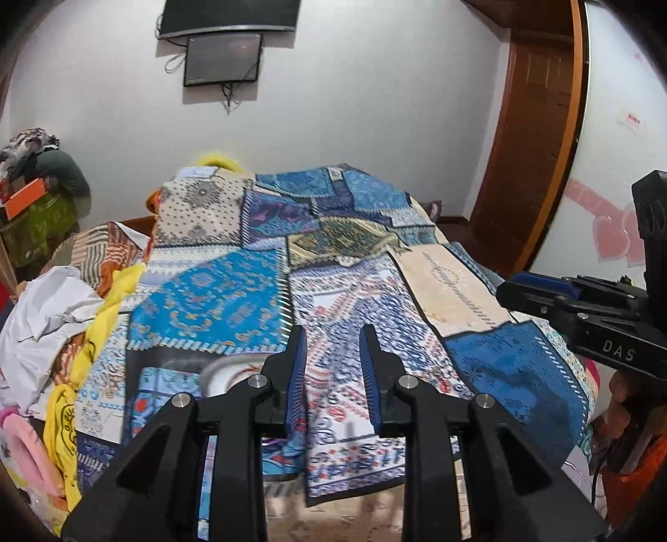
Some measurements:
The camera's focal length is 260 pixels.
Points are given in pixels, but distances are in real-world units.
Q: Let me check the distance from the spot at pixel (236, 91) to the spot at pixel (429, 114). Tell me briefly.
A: Somewhere around 127.3 cm.
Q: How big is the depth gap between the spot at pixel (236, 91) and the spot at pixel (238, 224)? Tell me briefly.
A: 47.1 cm behind.
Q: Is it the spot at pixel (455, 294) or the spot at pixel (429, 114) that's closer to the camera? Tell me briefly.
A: The spot at pixel (455, 294) is closer.
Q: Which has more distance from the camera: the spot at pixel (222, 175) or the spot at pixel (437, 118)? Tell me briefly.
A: The spot at pixel (437, 118).
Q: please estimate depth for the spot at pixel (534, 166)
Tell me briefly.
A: Its depth is about 129.9 cm.
